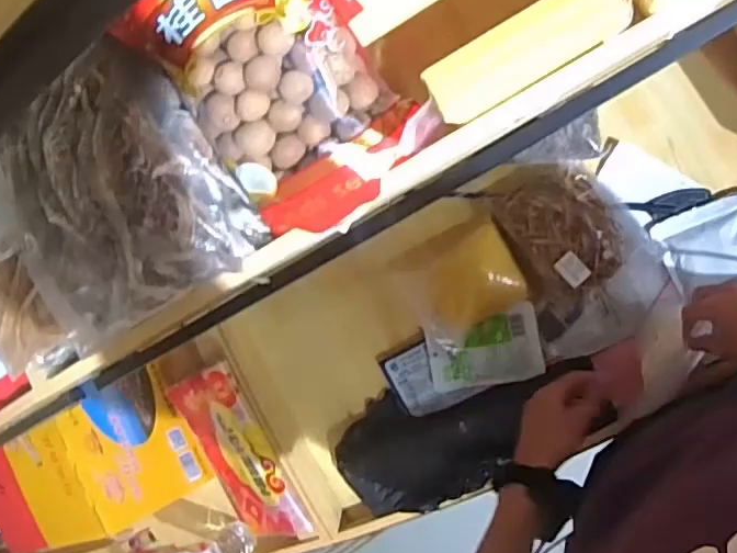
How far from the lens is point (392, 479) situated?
0.97m

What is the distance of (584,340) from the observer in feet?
2.90

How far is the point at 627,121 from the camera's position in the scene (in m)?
0.83

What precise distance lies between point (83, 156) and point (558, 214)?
0.57m

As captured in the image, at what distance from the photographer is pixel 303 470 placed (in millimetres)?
1042

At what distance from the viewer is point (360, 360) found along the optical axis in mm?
1026

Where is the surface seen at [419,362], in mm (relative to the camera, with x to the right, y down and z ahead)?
(72, 125, 975)

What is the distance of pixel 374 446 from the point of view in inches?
38.46

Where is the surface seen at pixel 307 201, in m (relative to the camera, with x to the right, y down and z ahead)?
(-0.047, -0.057, 0.515)

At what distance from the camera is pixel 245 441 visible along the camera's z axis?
1.01 metres

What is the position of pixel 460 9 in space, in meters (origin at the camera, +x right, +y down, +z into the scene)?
(0.074, -0.218, 0.518)

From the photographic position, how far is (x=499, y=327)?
3.024ft

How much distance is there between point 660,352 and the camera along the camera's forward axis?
70.9 cm
